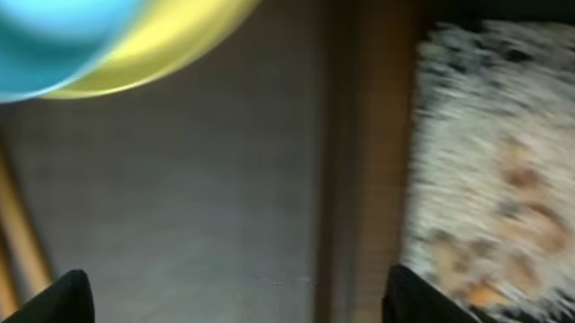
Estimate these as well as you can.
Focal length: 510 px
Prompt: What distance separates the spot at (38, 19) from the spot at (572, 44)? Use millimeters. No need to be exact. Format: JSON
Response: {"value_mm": 234}

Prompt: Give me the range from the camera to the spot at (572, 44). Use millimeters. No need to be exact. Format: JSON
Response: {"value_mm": 224}

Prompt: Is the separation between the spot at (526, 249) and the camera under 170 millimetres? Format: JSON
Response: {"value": false}

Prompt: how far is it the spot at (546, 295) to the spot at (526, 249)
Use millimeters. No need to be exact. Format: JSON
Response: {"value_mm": 25}

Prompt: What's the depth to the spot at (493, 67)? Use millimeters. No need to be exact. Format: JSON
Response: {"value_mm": 225}

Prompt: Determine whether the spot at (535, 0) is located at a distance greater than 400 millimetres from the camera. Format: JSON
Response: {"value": false}

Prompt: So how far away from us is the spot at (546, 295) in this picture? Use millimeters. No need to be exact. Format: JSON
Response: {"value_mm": 238}

